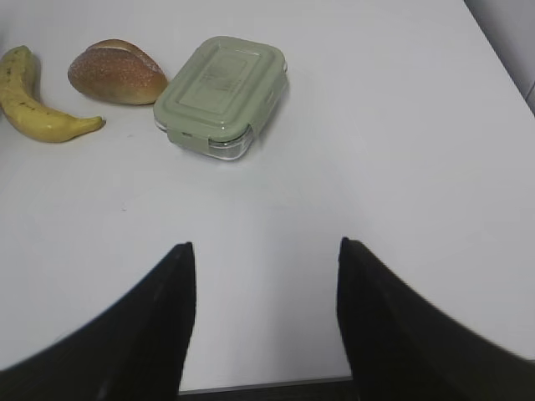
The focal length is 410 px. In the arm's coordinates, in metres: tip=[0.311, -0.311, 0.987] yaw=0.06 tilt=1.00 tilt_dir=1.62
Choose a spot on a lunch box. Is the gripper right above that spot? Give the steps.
Lunch box: at (221, 95)
Where the gripper would land: (256, 382)
Offset right in the image ≈ -0.036 m
Offset up in the image ≈ 0.253 m
Image right, in the arm's axes = (cos(yaw), sin(yaw)) = (cos(0.06), sin(0.06)) = (0.998, 0.060)
Image up, in the arm's axes = (-sin(yaw), cos(yaw)) = (-0.060, 0.998)
Move = offset right × image right + offset up × image up = -0.036 × (0.998, 0.060) + 0.253 × (-0.060, 0.998) = (-0.051, 0.250) m
Target = tip + move = (0.311, -0.311) + (-0.051, 0.250) = (0.260, -0.061) m
Distance to move = √((-0.051)² + 0.250²) = 0.255 m
Lined up (within 0.02 m)? 0.255 ≥ 0.02, so no
